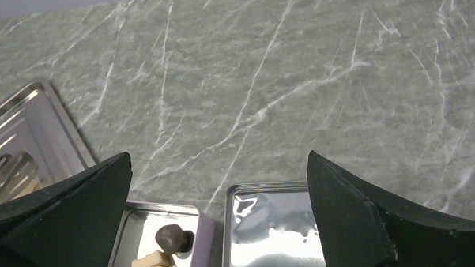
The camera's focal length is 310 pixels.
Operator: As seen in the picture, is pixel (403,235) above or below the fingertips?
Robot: below
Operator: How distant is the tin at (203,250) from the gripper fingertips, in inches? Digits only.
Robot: 7.4
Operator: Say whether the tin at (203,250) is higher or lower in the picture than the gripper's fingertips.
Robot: lower
